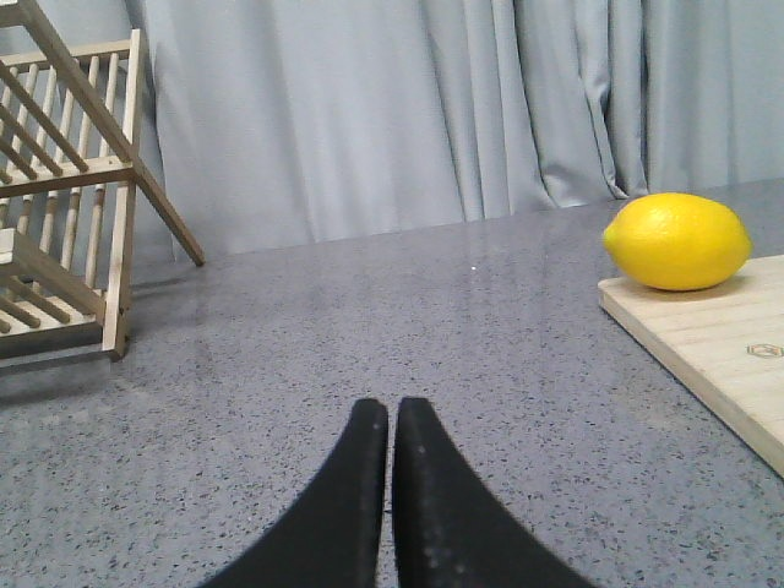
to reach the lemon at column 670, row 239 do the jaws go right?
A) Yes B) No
A
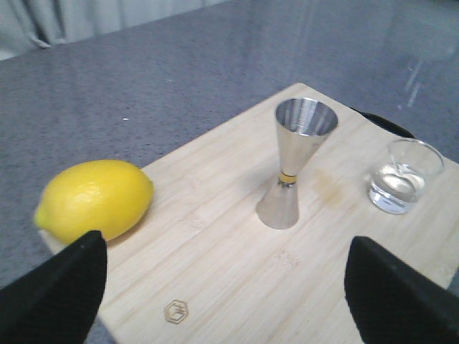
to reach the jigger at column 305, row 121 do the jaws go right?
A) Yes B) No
A
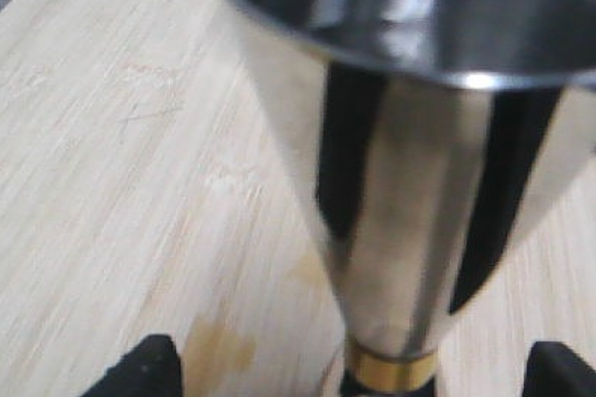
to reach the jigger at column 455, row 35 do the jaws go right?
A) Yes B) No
A
